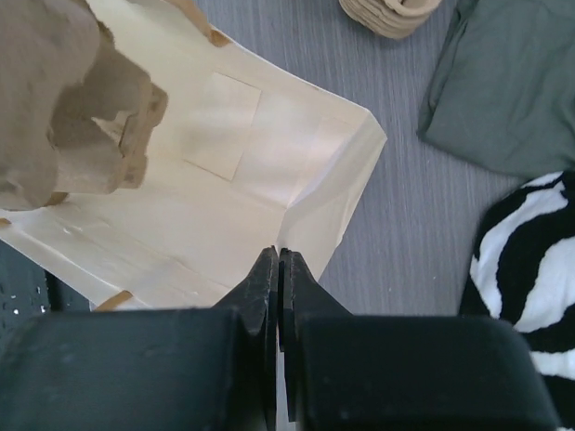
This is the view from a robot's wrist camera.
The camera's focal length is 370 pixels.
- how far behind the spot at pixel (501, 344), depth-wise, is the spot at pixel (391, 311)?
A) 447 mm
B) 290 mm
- A) 447 mm
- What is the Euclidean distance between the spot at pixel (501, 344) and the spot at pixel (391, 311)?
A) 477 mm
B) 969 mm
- A) 477 mm
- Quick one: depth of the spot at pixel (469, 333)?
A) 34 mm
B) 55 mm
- A) 34 mm
